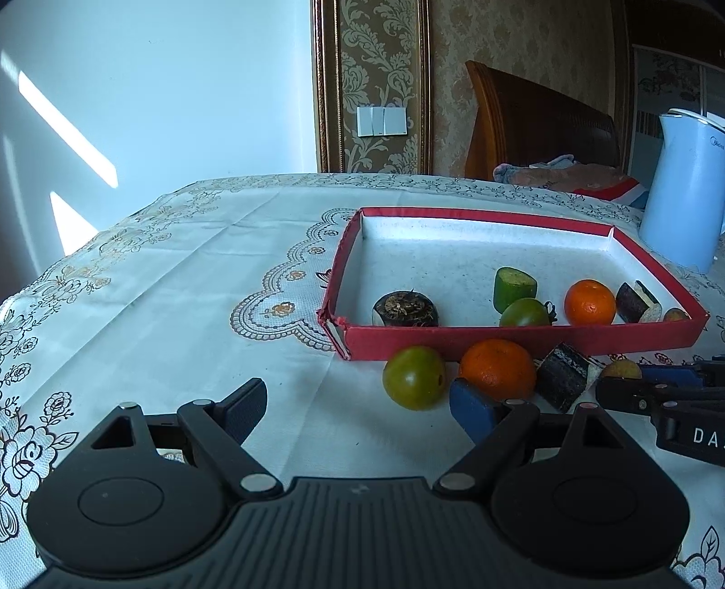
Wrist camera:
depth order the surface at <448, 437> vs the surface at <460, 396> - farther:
The surface at <448, 437>
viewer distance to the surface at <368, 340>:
7.5 inches
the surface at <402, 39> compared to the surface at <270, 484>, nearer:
The surface at <270, 484>
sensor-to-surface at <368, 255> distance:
12.7 inches
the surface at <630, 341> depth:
7.3 inches
